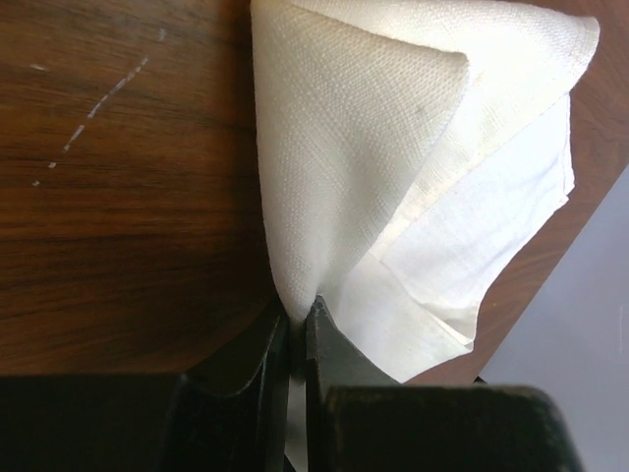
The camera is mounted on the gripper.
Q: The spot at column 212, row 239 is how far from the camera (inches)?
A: 4.8 inches.
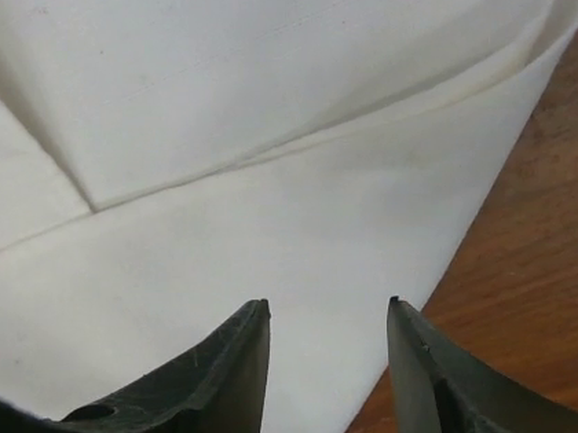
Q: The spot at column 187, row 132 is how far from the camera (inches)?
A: 8.2 inches.
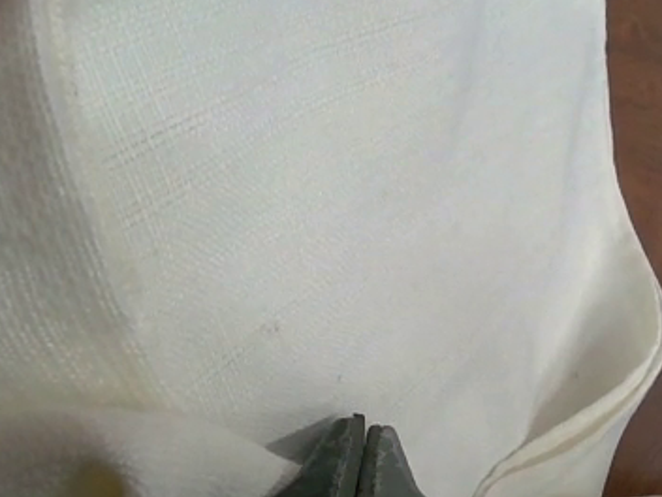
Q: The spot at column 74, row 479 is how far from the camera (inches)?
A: 3.6 inches.
